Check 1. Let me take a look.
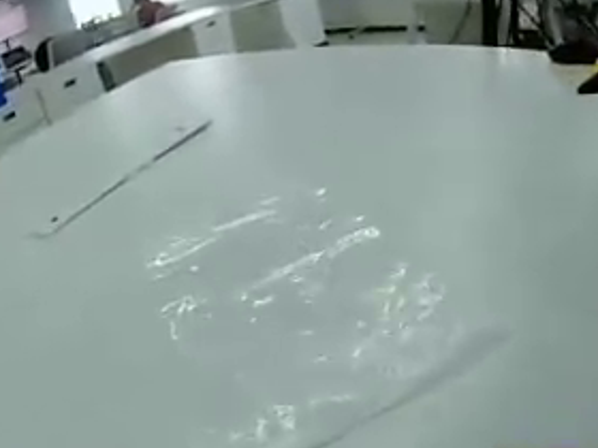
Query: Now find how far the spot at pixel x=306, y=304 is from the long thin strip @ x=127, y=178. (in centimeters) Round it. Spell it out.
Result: Thirty-five centimetres
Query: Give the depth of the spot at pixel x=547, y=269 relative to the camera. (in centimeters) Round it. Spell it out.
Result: Twenty-six centimetres
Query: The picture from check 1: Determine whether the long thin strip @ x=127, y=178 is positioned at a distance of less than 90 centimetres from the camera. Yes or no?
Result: Yes
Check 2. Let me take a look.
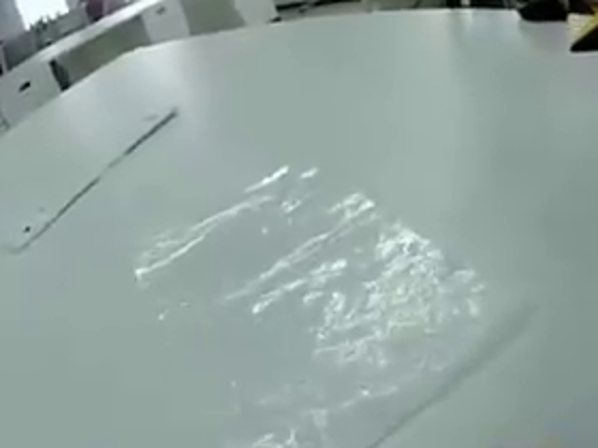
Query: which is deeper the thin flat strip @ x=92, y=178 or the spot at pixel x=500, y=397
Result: The thin flat strip @ x=92, y=178
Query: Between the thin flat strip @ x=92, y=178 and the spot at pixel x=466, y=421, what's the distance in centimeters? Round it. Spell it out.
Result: Forty-seven centimetres
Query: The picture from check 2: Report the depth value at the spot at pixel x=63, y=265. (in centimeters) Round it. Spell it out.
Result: Thirty-six centimetres
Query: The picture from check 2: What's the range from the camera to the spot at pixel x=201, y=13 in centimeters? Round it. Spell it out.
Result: Three hundred eighty-four centimetres
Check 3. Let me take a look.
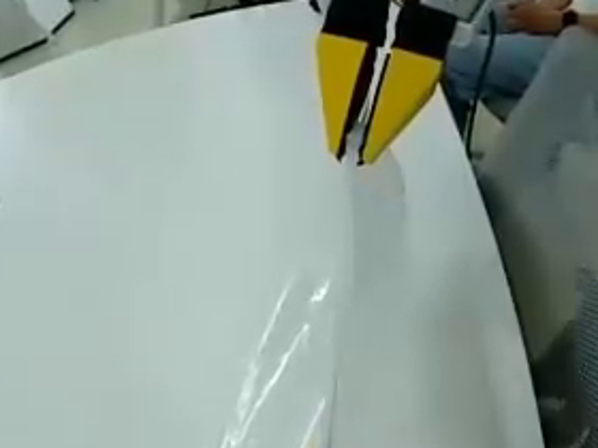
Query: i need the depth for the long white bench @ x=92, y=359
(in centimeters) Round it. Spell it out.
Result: Thirty-three centimetres
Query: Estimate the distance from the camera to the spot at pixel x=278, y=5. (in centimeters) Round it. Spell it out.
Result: Seventy-five centimetres
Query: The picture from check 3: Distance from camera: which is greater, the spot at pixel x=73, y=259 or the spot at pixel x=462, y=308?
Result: The spot at pixel x=73, y=259
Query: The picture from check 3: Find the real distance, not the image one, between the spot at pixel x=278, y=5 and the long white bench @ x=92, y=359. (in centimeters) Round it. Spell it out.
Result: Sixty-seven centimetres
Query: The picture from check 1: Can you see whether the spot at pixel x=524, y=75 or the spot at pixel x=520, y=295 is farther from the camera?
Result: The spot at pixel x=524, y=75
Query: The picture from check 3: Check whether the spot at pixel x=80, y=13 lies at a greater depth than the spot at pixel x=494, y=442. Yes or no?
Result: Yes
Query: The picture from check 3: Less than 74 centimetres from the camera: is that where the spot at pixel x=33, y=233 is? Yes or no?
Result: Yes
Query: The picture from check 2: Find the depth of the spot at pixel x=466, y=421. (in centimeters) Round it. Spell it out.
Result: Eighteen centimetres
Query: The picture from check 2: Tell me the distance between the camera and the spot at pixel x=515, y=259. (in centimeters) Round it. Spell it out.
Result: Twenty-five centimetres
